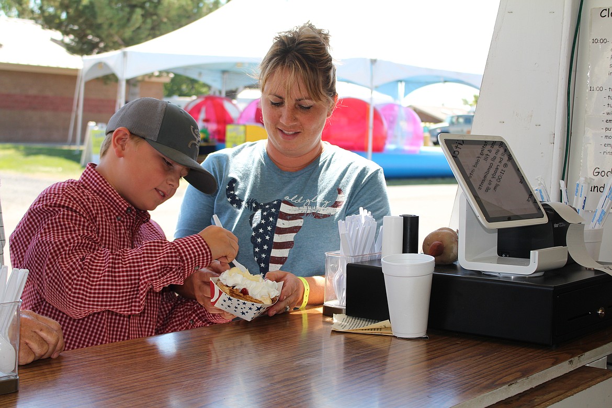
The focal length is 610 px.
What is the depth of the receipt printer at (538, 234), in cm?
153.6
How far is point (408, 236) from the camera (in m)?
1.563
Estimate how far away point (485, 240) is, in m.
1.493
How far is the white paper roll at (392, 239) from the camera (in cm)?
155.3
